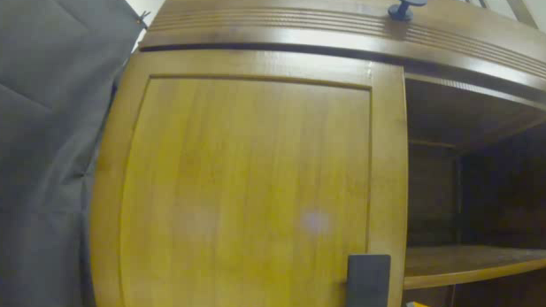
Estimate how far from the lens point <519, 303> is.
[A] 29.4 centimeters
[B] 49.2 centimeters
[A] 29.4 centimeters
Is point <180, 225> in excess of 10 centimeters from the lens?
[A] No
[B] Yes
[B] Yes
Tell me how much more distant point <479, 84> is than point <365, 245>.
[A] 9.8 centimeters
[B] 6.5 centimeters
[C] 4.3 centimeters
[C] 4.3 centimeters
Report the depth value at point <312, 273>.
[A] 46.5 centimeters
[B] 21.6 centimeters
[B] 21.6 centimeters
